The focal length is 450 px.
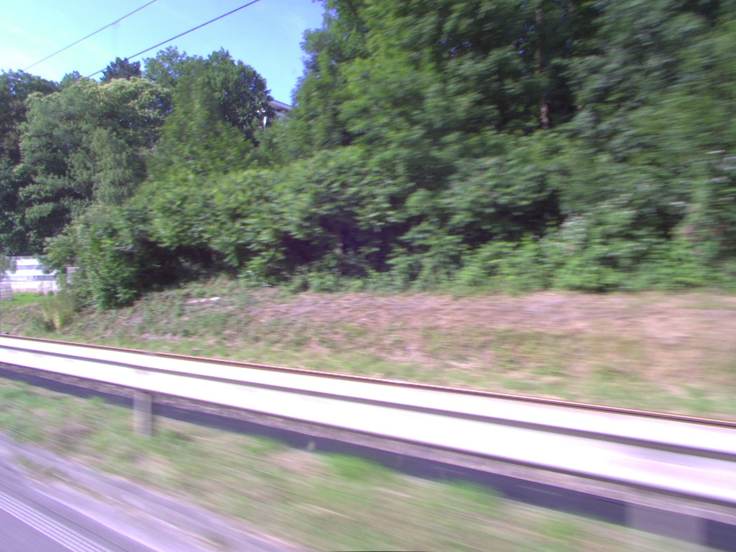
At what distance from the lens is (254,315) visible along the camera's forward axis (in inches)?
637

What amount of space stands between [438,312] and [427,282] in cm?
170

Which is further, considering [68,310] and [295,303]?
[68,310]

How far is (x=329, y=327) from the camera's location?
1404 cm

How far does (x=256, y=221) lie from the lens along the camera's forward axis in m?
16.6

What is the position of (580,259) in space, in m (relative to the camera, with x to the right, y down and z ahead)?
(5.80, -0.43, 12.22)

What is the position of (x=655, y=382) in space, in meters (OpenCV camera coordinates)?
(5.64, 2.01, 8.69)

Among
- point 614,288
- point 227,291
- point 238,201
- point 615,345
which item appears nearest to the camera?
point 615,345

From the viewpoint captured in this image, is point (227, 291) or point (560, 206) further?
point (227, 291)

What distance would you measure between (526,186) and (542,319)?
4201mm

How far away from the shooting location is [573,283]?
11.8 metres

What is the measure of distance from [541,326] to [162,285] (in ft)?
56.9

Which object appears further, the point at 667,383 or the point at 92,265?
the point at 92,265

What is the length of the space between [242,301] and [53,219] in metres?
64.7

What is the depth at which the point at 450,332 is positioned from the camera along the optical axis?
11.9m

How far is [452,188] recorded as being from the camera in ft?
46.6

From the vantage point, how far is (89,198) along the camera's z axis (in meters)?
65.3

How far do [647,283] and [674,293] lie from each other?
24.3 inches

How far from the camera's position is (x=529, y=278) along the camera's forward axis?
42.5 ft

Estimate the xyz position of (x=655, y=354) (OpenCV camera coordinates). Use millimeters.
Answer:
(5957, 1564, 9204)

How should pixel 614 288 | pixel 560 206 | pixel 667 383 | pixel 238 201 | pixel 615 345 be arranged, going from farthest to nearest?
1. pixel 238 201
2. pixel 560 206
3. pixel 614 288
4. pixel 615 345
5. pixel 667 383

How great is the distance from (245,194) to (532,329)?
11.5 m

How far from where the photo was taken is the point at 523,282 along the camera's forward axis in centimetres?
1300
